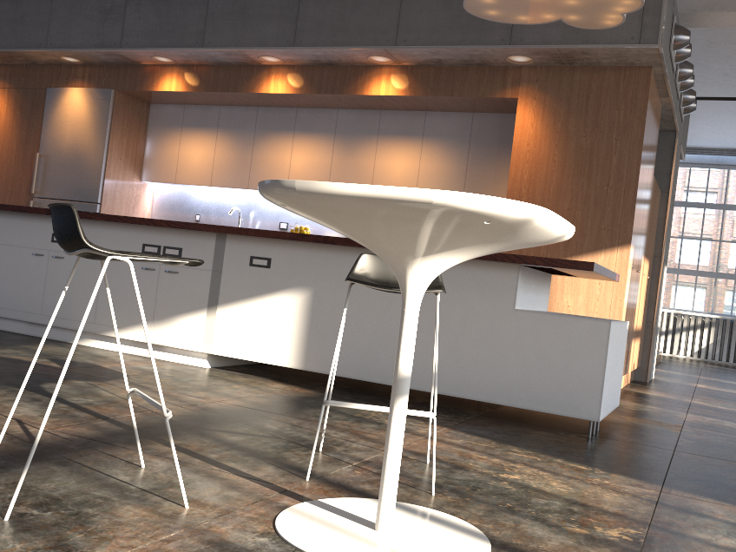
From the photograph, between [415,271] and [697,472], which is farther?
[697,472]

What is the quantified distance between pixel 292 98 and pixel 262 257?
3.15m

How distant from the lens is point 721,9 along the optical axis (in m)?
6.42

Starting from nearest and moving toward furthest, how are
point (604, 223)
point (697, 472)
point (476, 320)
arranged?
point (697, 472)
point (476, 320)
point (604, 223)

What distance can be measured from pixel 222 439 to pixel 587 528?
1.49 m

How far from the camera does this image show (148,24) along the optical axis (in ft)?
25.2

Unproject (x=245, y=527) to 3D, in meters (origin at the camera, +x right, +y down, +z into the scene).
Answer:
(-0.34, 0.69, 2.14)

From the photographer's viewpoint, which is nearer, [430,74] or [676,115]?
[430,74]

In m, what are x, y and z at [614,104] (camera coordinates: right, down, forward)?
(2.01, -1.40, 6.21)

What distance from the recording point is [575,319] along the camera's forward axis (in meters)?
4.19

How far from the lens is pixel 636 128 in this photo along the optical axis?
6120 millimetres

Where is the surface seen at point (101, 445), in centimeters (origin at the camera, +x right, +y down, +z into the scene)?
(-97, 62, 286)

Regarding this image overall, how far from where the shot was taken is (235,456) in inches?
115

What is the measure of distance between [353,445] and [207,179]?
18.9ft

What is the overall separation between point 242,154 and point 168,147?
997 millimetres

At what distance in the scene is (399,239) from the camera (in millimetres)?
2037

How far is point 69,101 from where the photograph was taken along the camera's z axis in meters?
8.63

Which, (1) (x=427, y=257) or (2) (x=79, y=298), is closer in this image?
(1) (x=427, y=257)

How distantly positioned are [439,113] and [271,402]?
4.14 meters

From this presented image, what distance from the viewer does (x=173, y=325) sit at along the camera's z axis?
17.5 ft

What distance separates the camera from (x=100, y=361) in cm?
500

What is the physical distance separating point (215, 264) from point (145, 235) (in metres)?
0.63

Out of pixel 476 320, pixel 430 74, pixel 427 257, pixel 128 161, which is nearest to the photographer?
pixel 427 257
